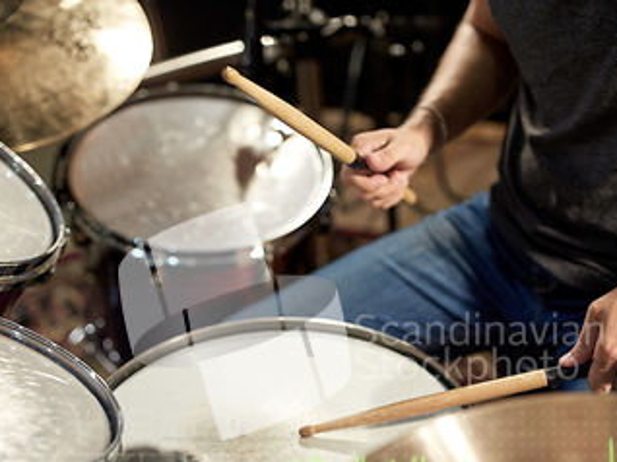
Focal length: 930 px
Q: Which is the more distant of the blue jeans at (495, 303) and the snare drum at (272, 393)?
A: blue jeans
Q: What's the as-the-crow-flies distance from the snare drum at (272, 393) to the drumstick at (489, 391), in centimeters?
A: 23.7
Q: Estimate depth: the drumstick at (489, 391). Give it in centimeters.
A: 81.6
